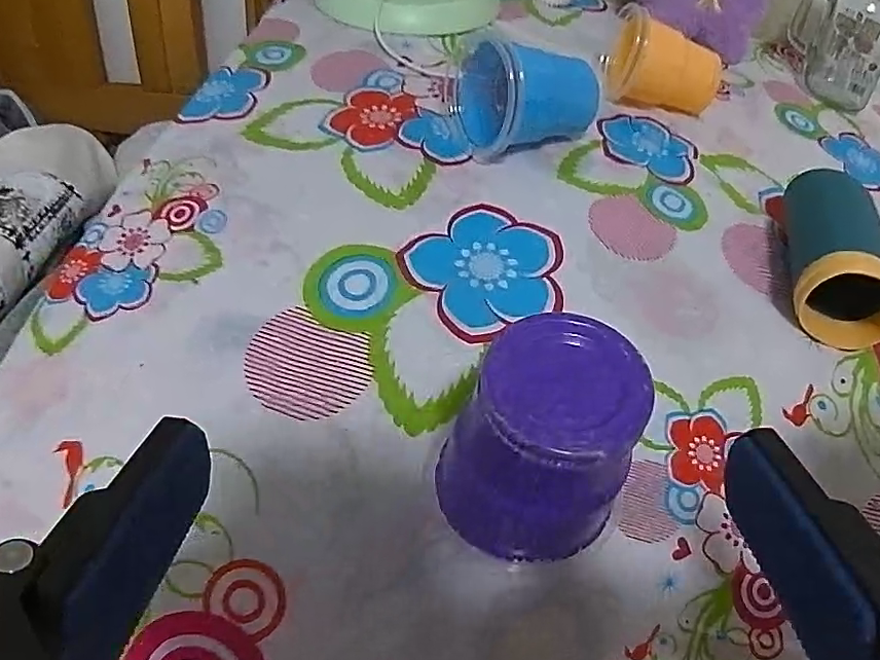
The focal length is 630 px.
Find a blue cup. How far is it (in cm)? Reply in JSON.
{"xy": [529, 98], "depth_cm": 36.0}
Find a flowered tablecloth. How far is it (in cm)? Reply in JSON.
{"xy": [355, 637], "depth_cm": 18.6}
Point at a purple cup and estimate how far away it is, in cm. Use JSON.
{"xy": [545, 442], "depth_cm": 16.8}
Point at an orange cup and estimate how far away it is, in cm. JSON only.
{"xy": [663, 67], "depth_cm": 43.1}
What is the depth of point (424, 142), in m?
0.402
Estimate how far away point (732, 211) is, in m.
0.386
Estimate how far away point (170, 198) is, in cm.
33.5
